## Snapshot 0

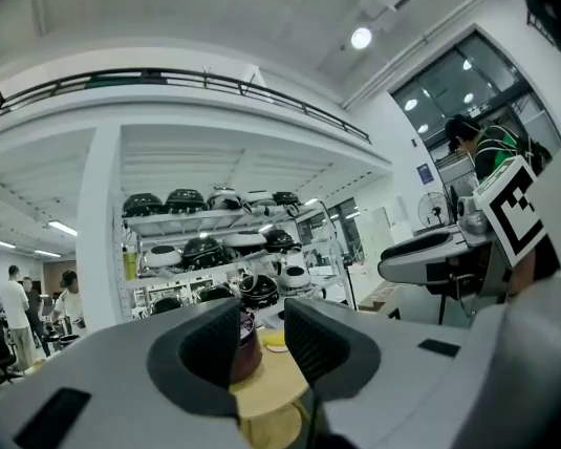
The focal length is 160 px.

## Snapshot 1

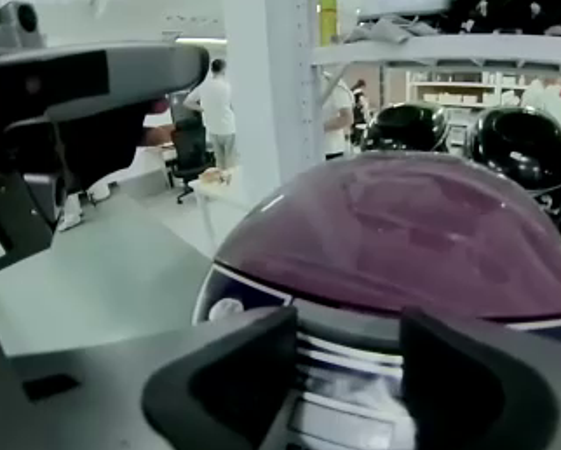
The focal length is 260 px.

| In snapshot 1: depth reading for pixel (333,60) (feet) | 2.1 |
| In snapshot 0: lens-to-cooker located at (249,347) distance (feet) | 1.5 |
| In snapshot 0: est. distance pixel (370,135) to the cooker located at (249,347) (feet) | 17.6 |
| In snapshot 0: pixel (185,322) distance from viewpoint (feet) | 0.2 |
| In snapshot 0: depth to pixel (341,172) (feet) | 12.2 |
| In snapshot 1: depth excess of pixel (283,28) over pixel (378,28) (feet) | 0.6 |
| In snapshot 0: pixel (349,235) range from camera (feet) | 17.8 |
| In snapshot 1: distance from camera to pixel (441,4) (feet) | 1.4 |
